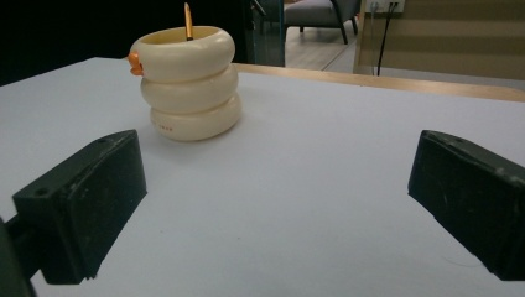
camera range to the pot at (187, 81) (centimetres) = 24.6
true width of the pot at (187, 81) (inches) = 3.7
